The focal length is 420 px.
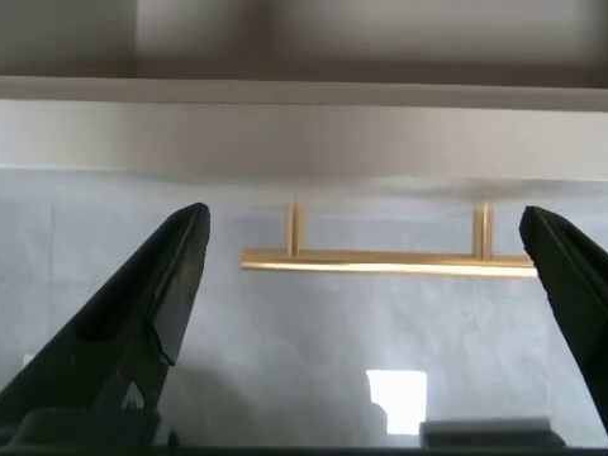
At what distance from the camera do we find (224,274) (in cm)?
64.9

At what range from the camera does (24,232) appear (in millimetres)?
693

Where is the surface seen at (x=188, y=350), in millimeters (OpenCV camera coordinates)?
(-178, 190, 654)

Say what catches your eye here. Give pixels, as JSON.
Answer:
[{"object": "drawer handle", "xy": [386, 261]}]

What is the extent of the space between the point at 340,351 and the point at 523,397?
28.4cm

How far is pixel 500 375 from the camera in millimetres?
594

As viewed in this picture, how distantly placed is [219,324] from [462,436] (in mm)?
411

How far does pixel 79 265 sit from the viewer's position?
68.0 centimetres

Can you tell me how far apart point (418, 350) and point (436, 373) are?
0.044m

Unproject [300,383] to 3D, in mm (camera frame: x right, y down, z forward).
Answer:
(-4, 240, 637)

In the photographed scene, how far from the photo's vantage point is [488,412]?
598 millimetres

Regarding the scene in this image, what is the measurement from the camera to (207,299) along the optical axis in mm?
652

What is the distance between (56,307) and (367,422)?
52.4 cm

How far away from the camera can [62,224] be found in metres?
0.684

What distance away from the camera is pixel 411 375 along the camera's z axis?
0.613 metres
